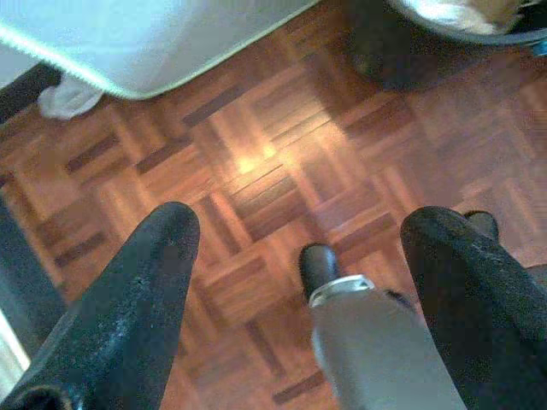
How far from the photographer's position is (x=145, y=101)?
0.648m

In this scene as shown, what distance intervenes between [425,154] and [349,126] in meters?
0.142

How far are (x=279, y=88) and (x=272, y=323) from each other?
1.419 ft

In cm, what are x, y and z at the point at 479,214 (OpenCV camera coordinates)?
(35.5, 1.9, 60.3)

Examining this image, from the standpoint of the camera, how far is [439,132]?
61.6cm

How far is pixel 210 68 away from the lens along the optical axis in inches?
25.13

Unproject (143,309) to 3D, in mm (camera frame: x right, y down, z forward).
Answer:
(-24, 19, 62)

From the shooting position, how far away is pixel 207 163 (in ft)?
2.132

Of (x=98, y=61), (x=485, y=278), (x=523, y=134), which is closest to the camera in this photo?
(x=485, y=278)

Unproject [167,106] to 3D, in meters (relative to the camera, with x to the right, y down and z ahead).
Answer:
(-0.203, -0.182, 0.649)

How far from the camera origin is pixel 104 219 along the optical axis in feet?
2.199

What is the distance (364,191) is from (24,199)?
25.90 inches

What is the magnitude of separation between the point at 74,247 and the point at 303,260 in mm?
447

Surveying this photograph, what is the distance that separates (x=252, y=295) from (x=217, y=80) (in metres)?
0.404

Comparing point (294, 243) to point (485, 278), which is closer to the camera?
point (485, 278)

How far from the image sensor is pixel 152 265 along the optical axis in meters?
0.068

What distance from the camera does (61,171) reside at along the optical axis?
0.672 meters

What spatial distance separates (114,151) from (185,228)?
0.648 metres

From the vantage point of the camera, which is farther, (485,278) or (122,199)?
(122,199)

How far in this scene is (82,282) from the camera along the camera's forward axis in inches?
26.62

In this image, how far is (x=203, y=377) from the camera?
664mm

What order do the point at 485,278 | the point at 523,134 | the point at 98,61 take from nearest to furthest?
the point at 485,278 → the point at 98,61 → the point at 523,134
